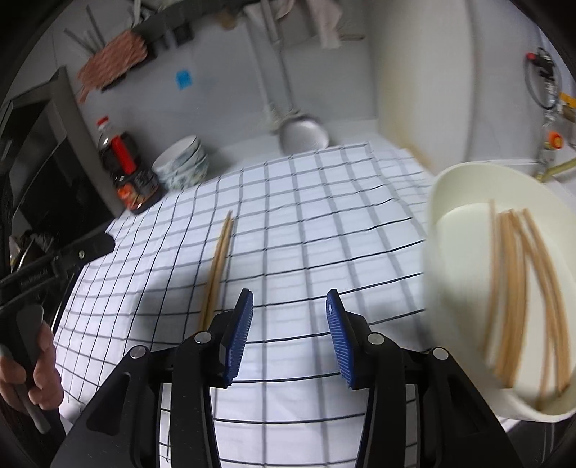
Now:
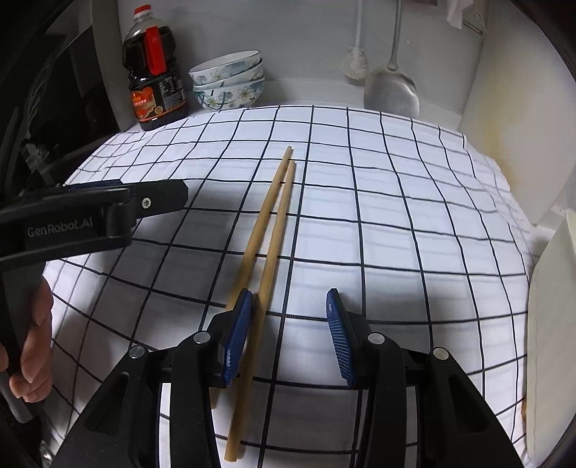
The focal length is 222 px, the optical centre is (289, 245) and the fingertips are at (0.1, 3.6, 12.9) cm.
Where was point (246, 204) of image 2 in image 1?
[203, 257]
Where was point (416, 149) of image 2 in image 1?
[322, 176]
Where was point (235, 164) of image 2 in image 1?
[196, 232]
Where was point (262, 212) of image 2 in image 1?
[212, 259]
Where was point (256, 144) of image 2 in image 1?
[208, 213]
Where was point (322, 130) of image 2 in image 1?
[249, 188]
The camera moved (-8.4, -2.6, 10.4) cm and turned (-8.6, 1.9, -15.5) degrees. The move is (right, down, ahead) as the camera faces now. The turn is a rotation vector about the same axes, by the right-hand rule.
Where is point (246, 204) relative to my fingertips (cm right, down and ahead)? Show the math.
Match in image 1: (203, 257)
Lens distortion: too large to triangulate
Depth by eye: about 17.7 cm
Right of the camera = (x - centre x) * depth / focal length = (246 - 289) * 17.7 / 222 = -3.4 cm
Down from the camera = (y - centre y) * depth / focal length = (204 - 245) * 17.7 / 222 = -3.3 cm
Offset = (right, down, depth) - fingertips = (-3.4, -3.3, 17.7) - (0.1, 3.6, 12.9) = (-3.5, -6.9, 4.8) cm
If I closed now, would that point be between the fingertips? no
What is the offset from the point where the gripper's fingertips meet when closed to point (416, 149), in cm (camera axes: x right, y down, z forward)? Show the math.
Match in image 1: (322, 176)
Lens distortion: too large to triangulate
Depth by eye: about 23.2 cm
Right of the camera: about 16.4 cm
Down from the camera: about -12.4 cm
Offset = (right, down, depth) - fingertips = (16.4, -12.4, 23.2) - (0.1, 3.6, 12.9) = (16.3, -16.0, 10.3) cm
If I closed now, would that point be between the fingertips? no
